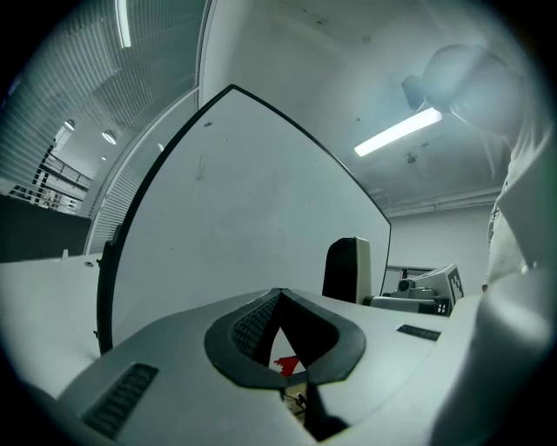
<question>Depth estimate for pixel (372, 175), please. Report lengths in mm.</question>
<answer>~2137 mm</answer>
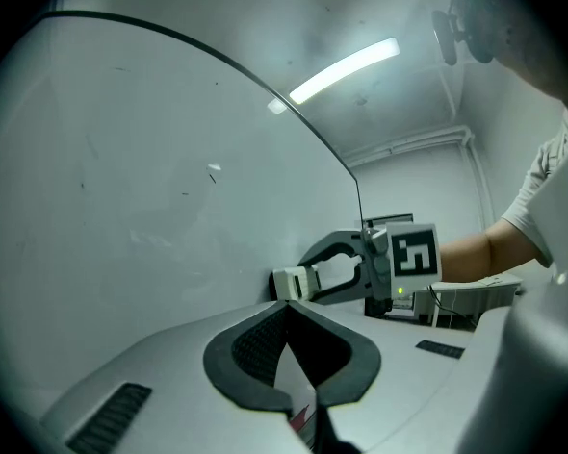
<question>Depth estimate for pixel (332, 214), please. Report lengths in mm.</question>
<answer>~407 mm</answer>
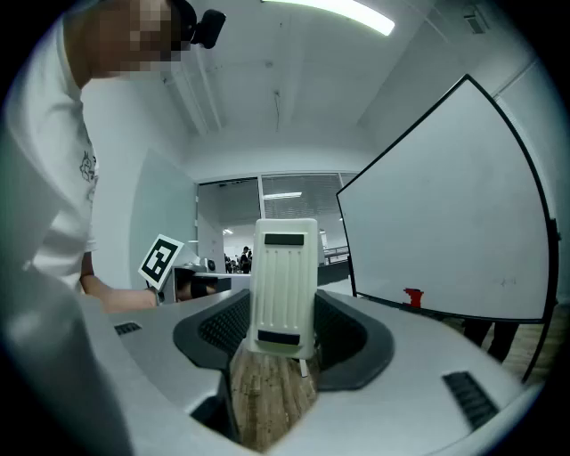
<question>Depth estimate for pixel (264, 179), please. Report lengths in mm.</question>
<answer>~1802 mm</answer>
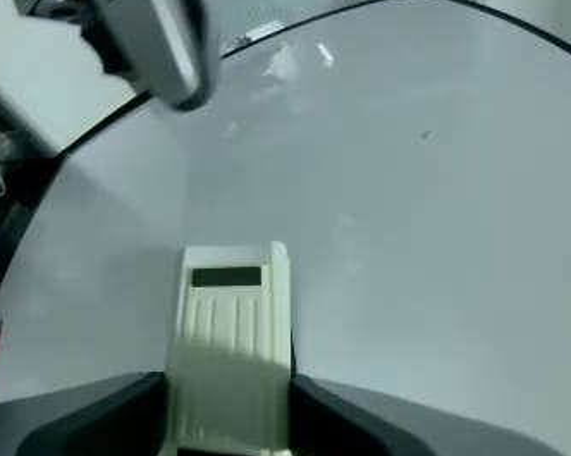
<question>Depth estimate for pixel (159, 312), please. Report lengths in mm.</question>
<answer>~156 mm</answer>
